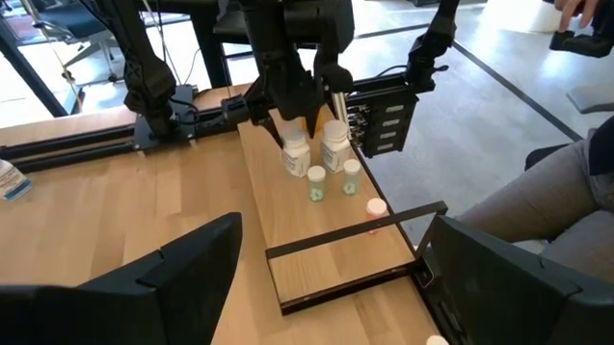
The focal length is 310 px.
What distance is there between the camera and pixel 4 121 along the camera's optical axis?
196.6cm

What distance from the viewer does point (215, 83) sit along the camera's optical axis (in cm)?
101.0

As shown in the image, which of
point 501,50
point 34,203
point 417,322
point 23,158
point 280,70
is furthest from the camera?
point 501,50

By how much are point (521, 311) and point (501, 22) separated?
3511 mm

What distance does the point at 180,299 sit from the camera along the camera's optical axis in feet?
0.217

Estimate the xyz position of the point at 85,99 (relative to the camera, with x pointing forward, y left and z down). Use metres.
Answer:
(2.176, 1.551, -0.509)

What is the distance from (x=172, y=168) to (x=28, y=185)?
10.58 inches

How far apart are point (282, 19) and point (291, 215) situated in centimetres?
27.8

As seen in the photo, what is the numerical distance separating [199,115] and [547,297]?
722 mm

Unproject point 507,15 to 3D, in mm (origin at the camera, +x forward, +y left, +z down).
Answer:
(2737, -1778, -1390)

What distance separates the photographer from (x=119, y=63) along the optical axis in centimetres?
239.7

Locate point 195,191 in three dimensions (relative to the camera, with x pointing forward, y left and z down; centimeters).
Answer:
(58.7, 21.0, 3.5)

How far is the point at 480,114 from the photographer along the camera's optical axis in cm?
196.2

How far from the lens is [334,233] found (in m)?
0.316

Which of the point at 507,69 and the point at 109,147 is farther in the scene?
the point at 507,69

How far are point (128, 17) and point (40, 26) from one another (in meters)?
2.285

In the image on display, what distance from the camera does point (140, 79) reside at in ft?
1.797

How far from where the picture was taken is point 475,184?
5.181 ft

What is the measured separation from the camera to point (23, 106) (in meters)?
2.070

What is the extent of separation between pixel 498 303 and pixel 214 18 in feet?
3.355

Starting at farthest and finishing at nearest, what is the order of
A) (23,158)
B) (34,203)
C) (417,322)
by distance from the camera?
(23,158), (34,203), (417,322)

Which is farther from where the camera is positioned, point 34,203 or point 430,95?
point 430,95

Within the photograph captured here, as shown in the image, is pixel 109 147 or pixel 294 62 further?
pixel 109 147
